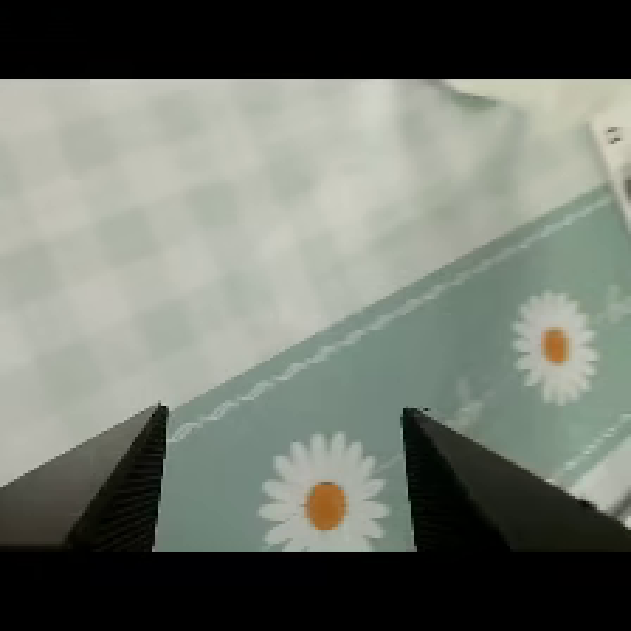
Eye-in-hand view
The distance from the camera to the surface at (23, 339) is 47.1cm.
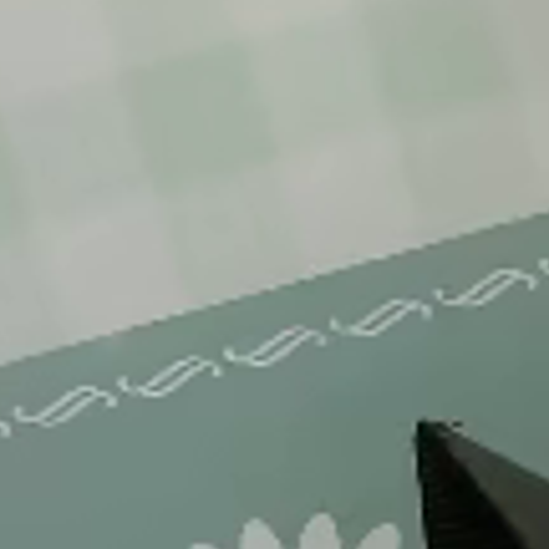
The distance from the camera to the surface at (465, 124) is 38.7cm.
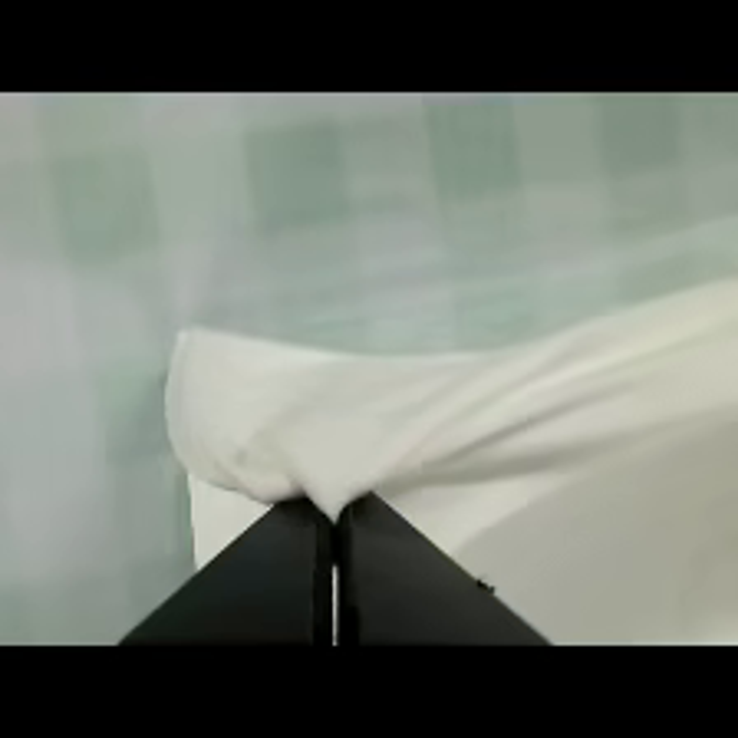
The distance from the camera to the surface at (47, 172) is 31.3cm.
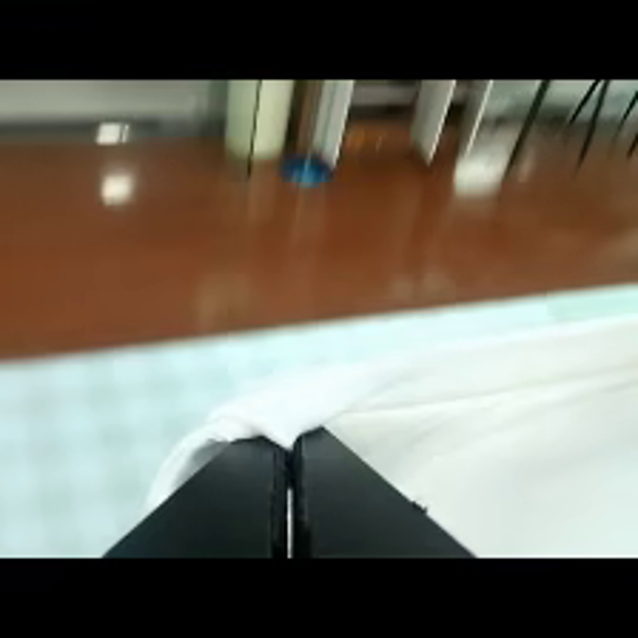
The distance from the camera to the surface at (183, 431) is 86.3cm.
